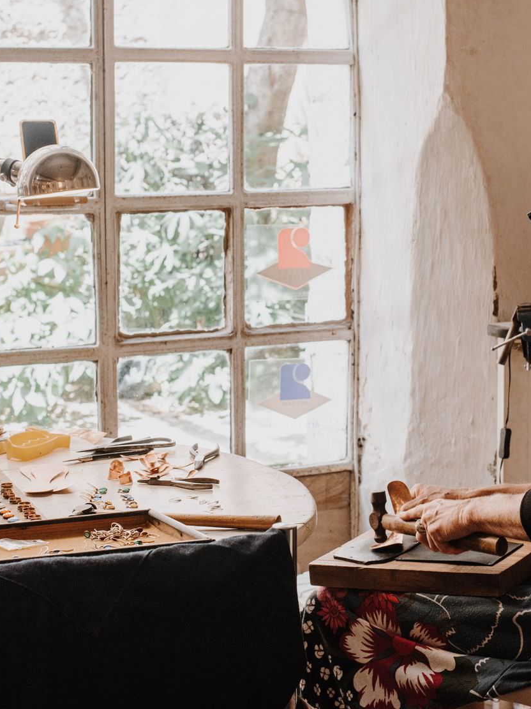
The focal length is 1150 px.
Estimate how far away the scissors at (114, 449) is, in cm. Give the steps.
Opposite edges: (70, 458), (173, 445)
Physical size across the view ≈ 24.3 cm
Size in the image = √((173 - 70)² + (458 - 445)²) = 104 px
Depth = focal length · physical size / size in the image = 1150 · 24.3 / 104 = 268.7 cm
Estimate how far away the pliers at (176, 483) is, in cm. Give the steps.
Opposite edges: (138, 482), (216, 484)
Physical size across the view ≈ 16.5 cm
Size in the image = √((216 - 138)² + (484 - 482)²) = 78 px
Depth = focal length · physical size / size in the image = 1150 · 16.5 / 78 = 243.3 cm
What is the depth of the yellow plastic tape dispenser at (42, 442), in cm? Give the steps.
Opposite edges: (7, 456), (69, 436)
Physical size across the view ≈ 15.3 cm
Size in the image = √((69 - 7)² + (456 - 436)²) = 65 px
Depth = focal length · physical size / size in the image = 1150 · 15.3 / 65 = 270.7 cm
